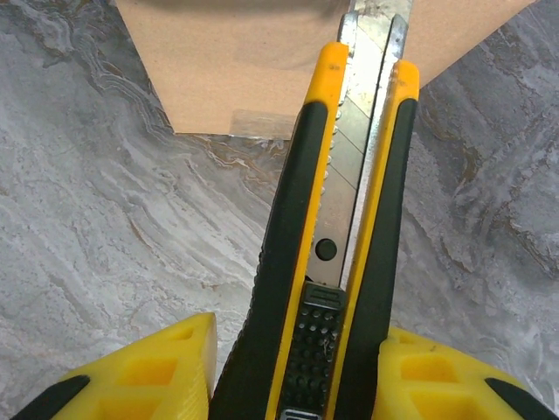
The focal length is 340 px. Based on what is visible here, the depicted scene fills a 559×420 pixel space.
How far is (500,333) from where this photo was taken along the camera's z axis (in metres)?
0.281

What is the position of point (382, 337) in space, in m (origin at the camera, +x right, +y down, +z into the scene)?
(0.022, 0.027, 0.073)

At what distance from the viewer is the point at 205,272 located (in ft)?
0.777

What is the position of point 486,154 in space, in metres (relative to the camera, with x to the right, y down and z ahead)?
(0.181, -0.049, 0.297)

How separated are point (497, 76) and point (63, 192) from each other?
14.56 inches

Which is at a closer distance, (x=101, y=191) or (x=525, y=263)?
(x=101, y=191)

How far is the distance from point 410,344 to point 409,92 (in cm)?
5.9

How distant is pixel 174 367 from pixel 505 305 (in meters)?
0.307

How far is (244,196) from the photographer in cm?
24.8

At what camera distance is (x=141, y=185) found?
0.768 feet

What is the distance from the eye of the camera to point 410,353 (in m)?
0.068

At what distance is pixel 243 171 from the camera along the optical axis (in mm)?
250

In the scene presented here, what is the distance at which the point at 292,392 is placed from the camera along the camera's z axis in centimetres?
7.2

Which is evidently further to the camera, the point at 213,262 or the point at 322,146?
the point at 213,262

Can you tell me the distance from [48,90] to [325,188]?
236 mm

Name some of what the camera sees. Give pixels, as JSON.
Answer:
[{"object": "express box", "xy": [227, 61]}]

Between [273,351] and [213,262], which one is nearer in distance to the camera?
[273,351]

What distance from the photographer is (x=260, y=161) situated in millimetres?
254
